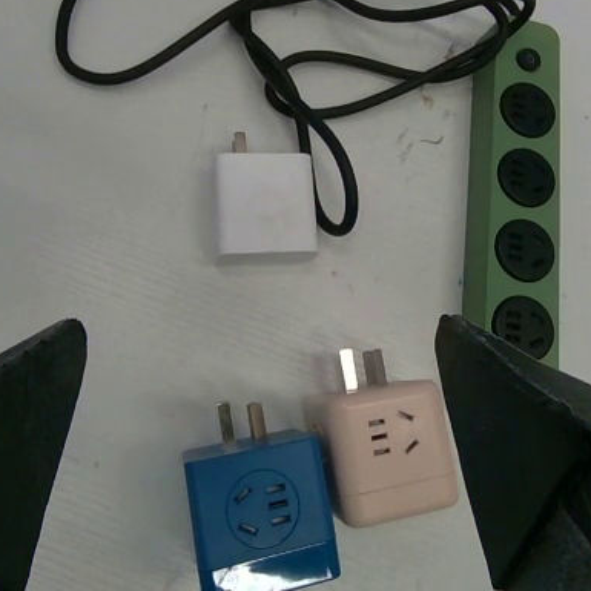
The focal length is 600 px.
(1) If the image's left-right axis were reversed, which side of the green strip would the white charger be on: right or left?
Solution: right
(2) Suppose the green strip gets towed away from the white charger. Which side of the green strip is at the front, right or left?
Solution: right
